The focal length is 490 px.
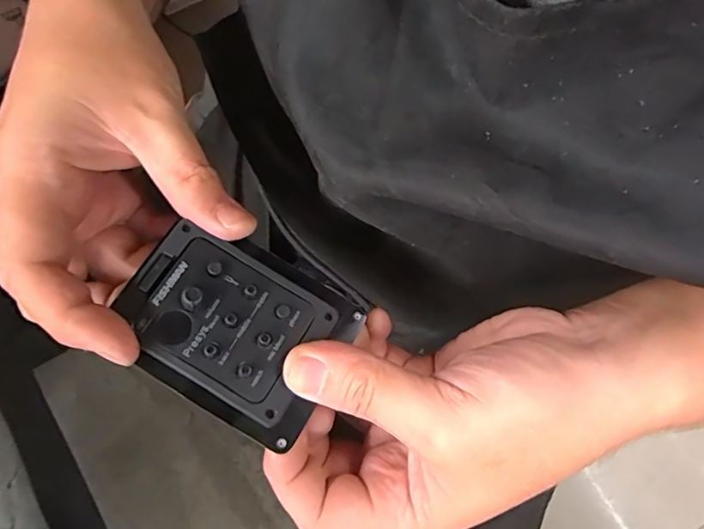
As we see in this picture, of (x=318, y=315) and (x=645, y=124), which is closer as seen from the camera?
(x=645, y=124)

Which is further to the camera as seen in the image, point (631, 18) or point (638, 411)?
point (638, 411)

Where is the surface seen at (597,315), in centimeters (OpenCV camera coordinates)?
(10.9, 2.3, 21.9)

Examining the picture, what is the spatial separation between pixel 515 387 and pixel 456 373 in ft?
0.070

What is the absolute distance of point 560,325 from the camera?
0.700 ft

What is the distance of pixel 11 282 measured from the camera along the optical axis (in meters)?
0.174

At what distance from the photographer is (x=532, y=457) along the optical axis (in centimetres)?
17.8

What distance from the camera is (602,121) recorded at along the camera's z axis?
19.0cm

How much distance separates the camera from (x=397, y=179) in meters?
0.206

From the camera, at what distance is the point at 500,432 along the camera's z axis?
0.565 ft

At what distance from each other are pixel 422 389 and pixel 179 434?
36.80 inches

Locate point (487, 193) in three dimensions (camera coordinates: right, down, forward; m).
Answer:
(0.054, -0.028, 0.198)

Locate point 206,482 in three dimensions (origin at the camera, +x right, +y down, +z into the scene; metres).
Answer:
(-0.285, 0.426, 0.967)

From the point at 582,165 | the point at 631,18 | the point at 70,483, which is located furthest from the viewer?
the point at 70,483

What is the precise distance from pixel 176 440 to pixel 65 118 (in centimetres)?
92.6

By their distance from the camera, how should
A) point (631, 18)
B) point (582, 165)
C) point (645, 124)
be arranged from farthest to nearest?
point (582, 165)
point (645, 124)
point (631, 18)

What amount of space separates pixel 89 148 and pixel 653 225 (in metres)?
0.219

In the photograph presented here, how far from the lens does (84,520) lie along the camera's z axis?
12.29 inches

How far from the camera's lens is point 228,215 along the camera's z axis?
0.679 feet

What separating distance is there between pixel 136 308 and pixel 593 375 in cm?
17.7

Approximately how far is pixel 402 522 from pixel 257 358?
8.7cm

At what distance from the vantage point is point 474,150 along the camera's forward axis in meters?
0.208
